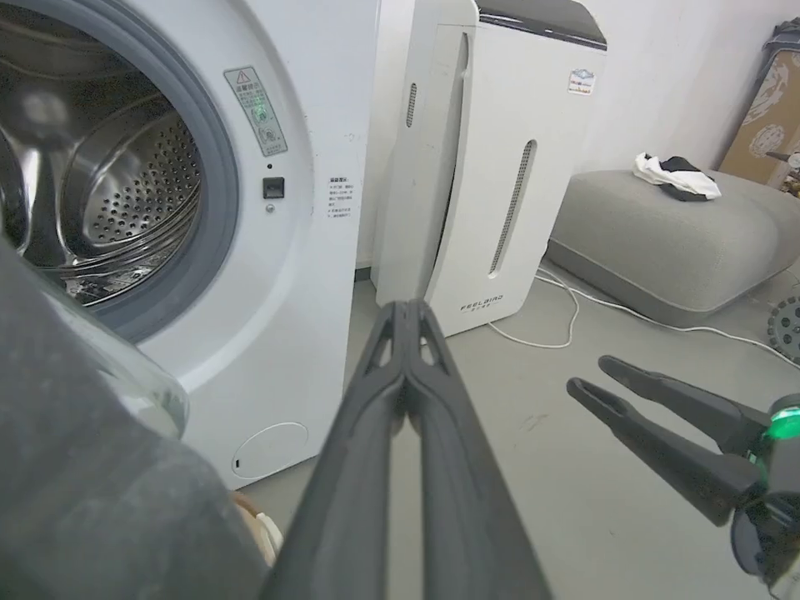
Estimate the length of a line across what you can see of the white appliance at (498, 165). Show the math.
Real size ≈ 39.1 cm
Edges: (395, 146), (568, 178)
Apparent size = sqrt((568 - 395)^2 + (178 - 146)^2) = 176 px
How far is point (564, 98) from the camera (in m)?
0.786
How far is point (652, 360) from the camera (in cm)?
109.1
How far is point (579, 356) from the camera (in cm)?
106.4
